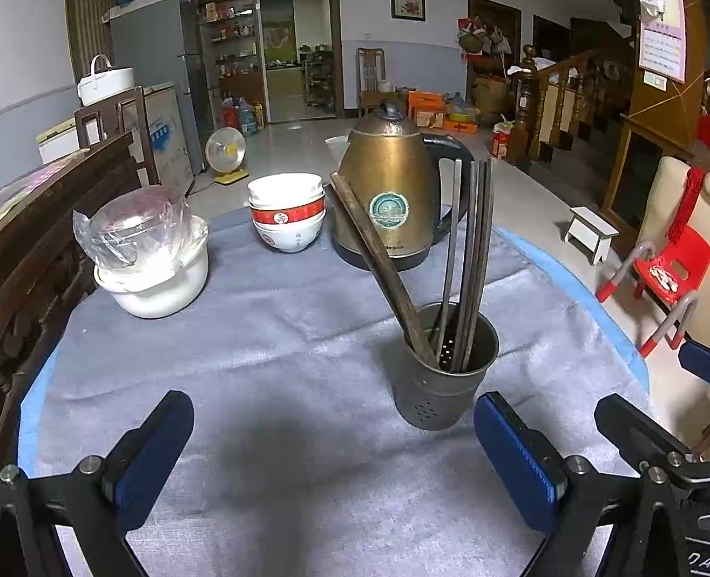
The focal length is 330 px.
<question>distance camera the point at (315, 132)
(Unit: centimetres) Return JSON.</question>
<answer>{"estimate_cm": 357}</answer>
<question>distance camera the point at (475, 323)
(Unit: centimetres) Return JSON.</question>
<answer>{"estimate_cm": 28}</answer>
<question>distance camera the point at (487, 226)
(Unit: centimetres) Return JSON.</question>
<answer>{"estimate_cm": 26}</answer>
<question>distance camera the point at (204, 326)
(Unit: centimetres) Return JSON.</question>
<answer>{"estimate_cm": 40}</answer>
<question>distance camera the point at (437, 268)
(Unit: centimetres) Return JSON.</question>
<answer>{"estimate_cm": 50}</answer>
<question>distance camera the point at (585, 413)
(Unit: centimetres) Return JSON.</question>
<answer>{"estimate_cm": 30}</answer>
